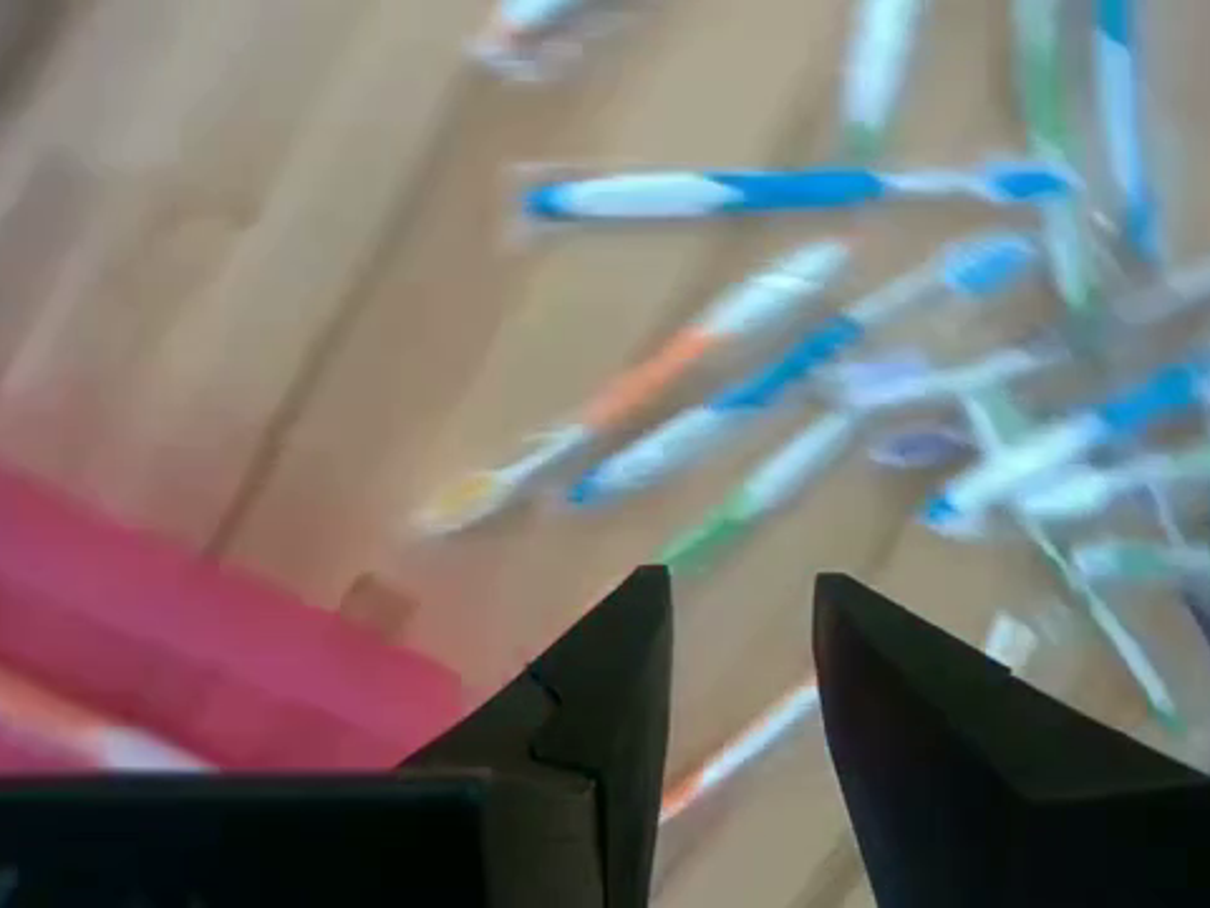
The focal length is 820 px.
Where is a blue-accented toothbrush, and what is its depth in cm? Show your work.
Position in the image: (984, 263)
Edge pixels: (568, 493), (1028, 240)
Apparent size = √((1028 − 568)² + (493 − 240)²) = 525 px
Actual size ≈ 18.6 cm
Distance from the camera = focal length × actual size ÷ apparent size = 820 × 18.6 ÷ 525 = 29.1 cm
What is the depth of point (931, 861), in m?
0.070
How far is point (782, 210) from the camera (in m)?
0.281
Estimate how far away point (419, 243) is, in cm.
27.2
